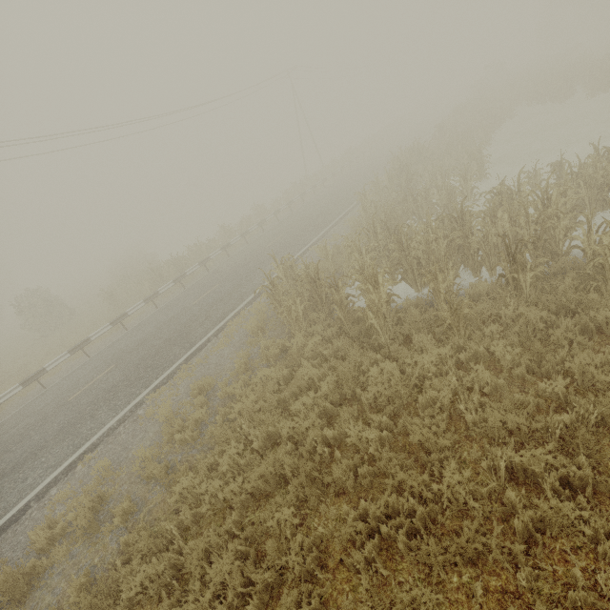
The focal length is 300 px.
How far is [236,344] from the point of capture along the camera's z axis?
31.9 ft

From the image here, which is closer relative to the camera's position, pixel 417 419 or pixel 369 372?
pixel 417 419

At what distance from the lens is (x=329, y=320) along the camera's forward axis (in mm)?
8414

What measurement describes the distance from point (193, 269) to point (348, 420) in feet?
52.3

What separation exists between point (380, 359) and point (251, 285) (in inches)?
329

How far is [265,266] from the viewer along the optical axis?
14938 millimetres

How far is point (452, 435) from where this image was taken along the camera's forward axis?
14.4 ft

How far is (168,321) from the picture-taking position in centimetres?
1361

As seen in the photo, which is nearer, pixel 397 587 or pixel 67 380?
pixel 397 587

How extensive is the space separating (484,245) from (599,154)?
17.1 feet

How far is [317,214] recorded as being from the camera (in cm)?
1984

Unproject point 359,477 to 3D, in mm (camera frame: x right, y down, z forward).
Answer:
(851, 2687, 4738)

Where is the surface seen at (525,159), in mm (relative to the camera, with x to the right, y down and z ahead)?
(11496, -7573, 15891)

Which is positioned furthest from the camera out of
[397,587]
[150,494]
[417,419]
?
[150,494]

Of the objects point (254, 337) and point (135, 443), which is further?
point (254, 337)

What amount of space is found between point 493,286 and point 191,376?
330 inches

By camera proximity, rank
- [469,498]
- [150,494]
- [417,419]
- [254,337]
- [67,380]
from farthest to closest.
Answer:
[67,380]
[254,337]
[150,494]
[417,419]
[469,498]

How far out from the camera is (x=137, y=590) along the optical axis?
4.31 meters

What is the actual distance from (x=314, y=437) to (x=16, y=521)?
7.15m

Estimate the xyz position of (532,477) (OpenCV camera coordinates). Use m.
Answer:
(2.81, 2.13, 3.76)

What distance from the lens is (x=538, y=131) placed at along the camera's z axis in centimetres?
1944

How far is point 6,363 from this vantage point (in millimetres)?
20594

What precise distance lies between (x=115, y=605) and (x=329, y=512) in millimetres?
3444
